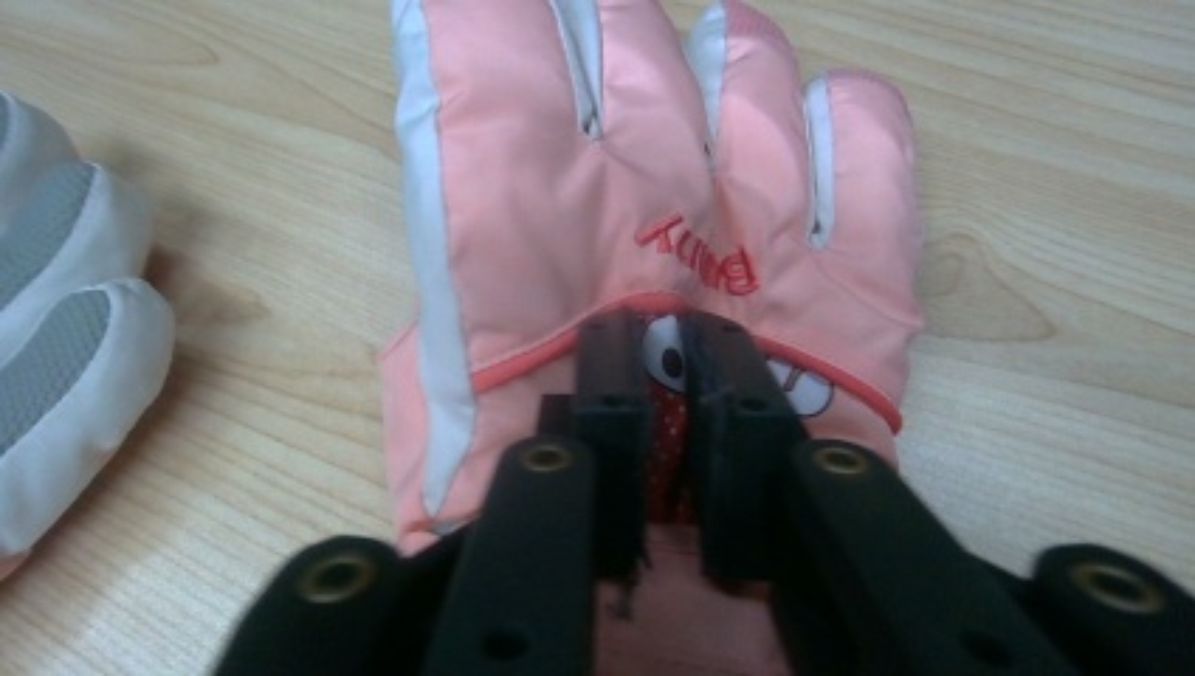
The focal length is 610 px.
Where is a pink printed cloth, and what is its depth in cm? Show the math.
Pixel: (635, 176)
Edges: (418, 276), (911, 276)
Span in the image = 911 - 418 = 493 px
Actual span ≈ 8.0 cm
Depth = focal length × actual span / span in the image = 610 × 8.0 / 493 = 9.9 cm
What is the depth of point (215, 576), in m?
0.12
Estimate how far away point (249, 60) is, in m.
0.18
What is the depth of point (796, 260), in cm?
10.2
